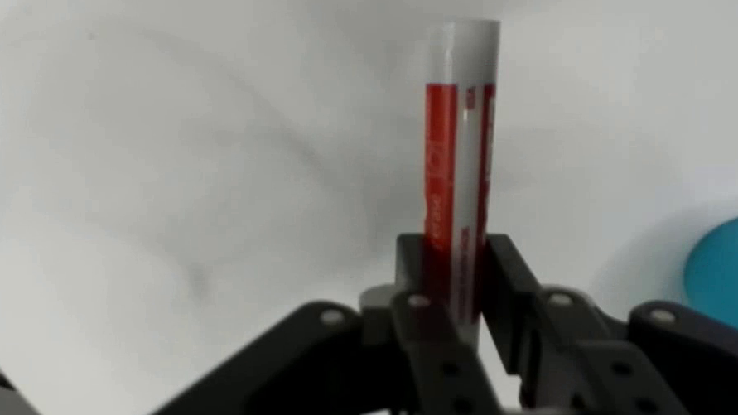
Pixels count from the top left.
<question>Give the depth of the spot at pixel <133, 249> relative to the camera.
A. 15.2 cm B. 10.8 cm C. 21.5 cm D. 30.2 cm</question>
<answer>D</answer>
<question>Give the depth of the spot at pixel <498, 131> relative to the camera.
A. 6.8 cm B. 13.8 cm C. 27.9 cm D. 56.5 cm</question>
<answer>C</answer>
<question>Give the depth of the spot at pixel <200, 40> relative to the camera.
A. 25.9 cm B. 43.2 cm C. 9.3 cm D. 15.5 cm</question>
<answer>A</answer>
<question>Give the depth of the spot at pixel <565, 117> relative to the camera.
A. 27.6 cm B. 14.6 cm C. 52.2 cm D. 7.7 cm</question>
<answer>A</answer>
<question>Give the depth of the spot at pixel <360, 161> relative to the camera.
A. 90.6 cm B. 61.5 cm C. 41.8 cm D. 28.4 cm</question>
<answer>D</answer>
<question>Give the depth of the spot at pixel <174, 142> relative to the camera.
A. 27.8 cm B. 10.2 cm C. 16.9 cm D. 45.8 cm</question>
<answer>A</answer>
